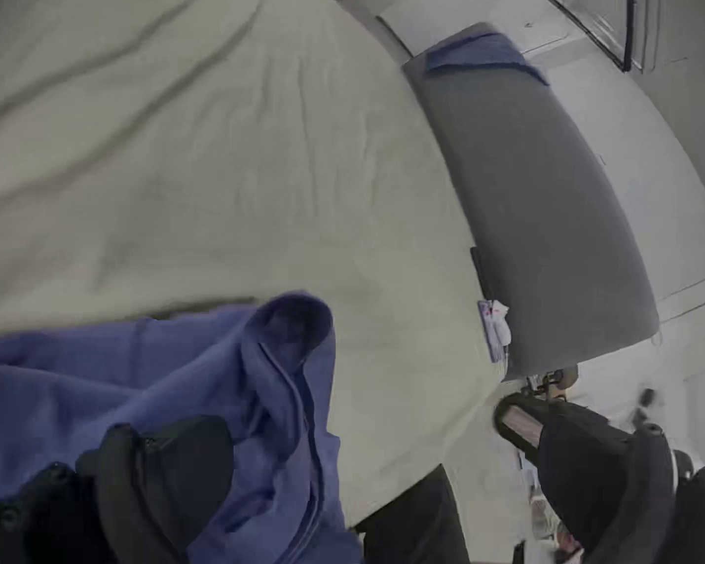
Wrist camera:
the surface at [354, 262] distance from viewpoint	34cm
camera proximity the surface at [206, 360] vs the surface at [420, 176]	The surface at [206, 360]
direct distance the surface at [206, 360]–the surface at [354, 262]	22cm
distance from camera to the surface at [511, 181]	77cm
